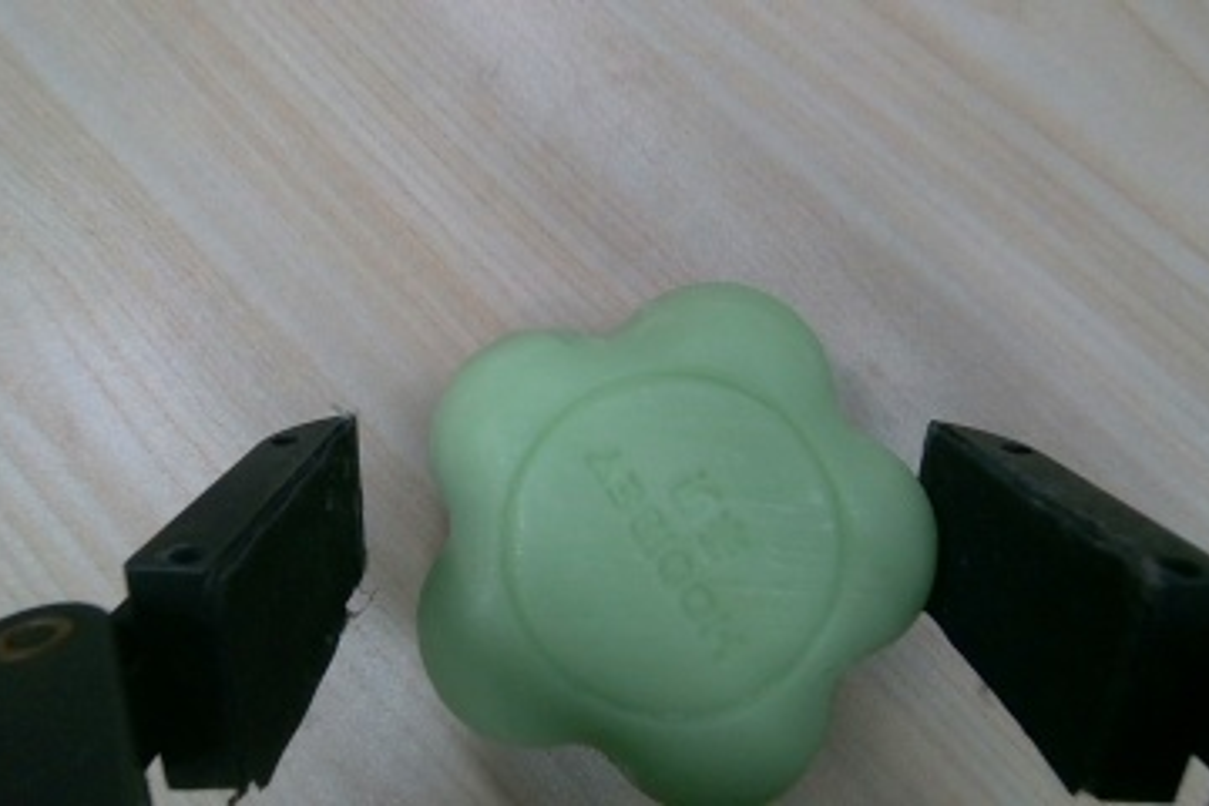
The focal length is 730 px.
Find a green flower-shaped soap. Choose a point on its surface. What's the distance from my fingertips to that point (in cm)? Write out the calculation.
Where the fingertips would meet: pixel (620, 445), depth ≈ 11.2 cm
Green flower-shaped soap: pixel (686, 562), depth ≈ 8.2 cm
Forward = object depth − fingertip depth = 8.2 − 11.2 = -3.0 cm
Right of the fingertips ≈ 0.5 cm
Down from the fingertips ≈ 1.2 cm
Straight-line distance = √(forward² + right² + down²) = √((-3.0)² + 0.5² + 1.2²) = 3.3 cm
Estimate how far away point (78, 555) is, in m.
0.12
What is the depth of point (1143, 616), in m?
0.06
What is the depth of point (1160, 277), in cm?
12.3
